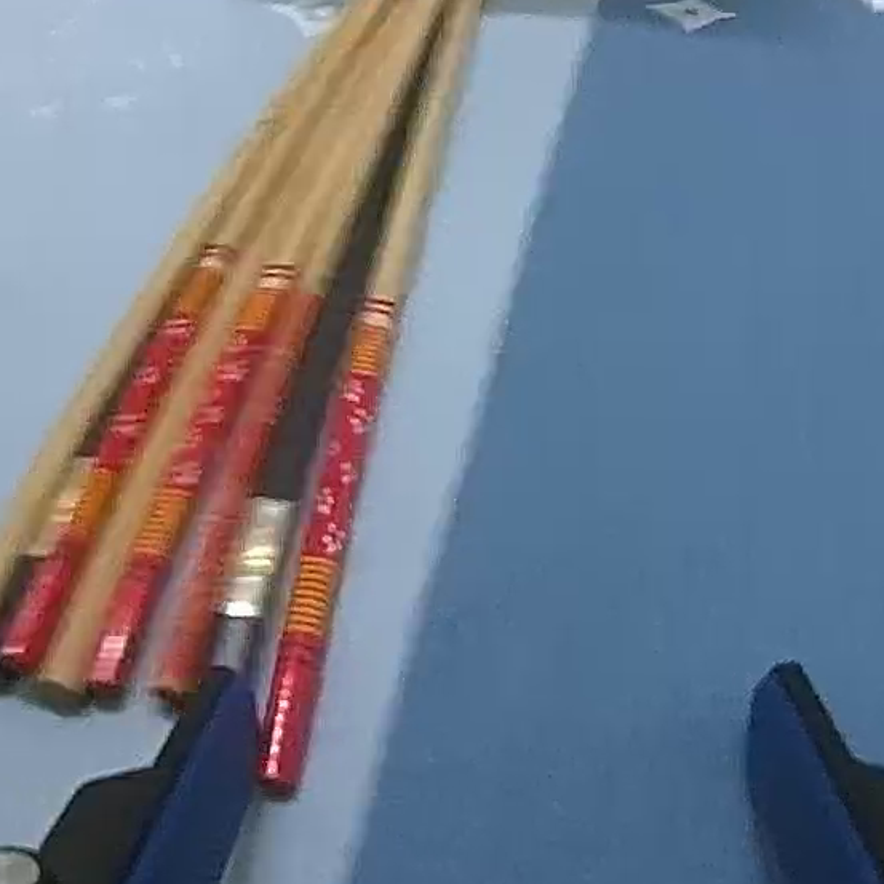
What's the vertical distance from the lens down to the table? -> Approx. 0.121m
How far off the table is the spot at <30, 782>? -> Approx. 0.000m
